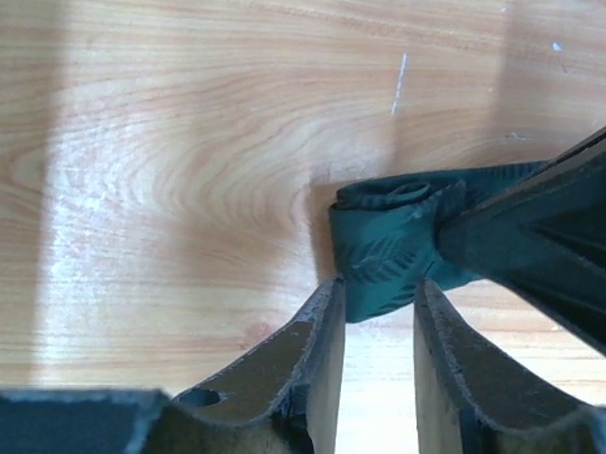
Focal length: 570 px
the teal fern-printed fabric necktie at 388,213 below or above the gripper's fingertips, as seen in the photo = Above.
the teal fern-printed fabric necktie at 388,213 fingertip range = 44 millimetres.
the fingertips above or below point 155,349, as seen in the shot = Above.
